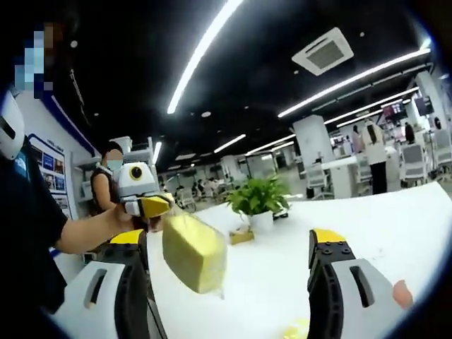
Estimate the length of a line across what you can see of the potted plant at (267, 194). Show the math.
Actual size ~ 25.9 cm
Opposite edges: (246, 215), (280, 182)
Size in pixels = sqrt((280 - 246)**2 + (215 - 182)**2) = 47 px
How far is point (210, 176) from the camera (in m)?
5.800
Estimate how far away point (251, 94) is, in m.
3.109
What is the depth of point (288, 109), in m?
3.668
